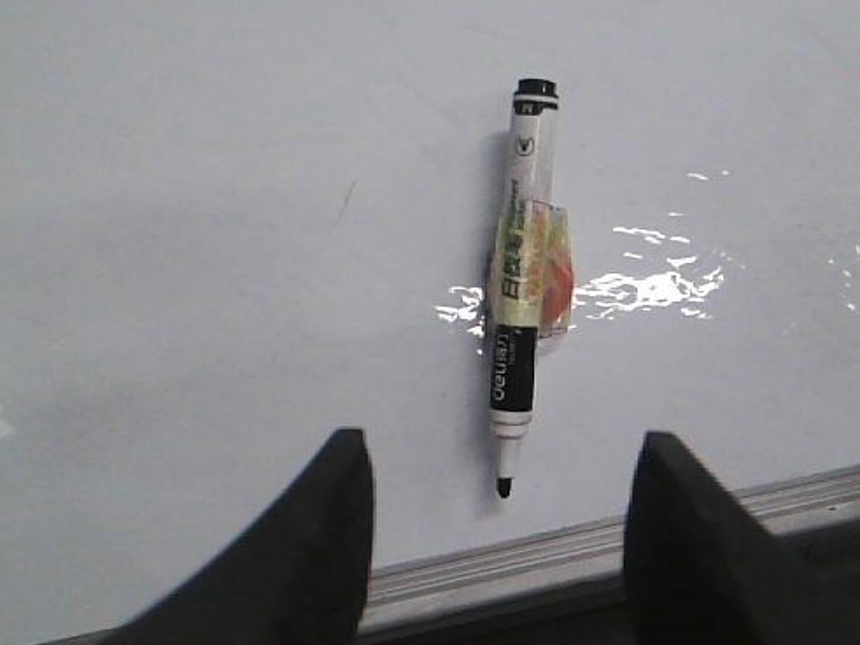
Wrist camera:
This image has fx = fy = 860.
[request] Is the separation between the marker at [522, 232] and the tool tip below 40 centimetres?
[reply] yes
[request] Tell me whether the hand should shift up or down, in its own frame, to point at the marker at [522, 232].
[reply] The gripper should go down.
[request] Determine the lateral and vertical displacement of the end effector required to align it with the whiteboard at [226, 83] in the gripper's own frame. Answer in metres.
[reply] Shift 0.089 metres left and 0.021 metres up.
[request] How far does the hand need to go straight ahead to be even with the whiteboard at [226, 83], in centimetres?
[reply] Estimated 19.5 centimetres.
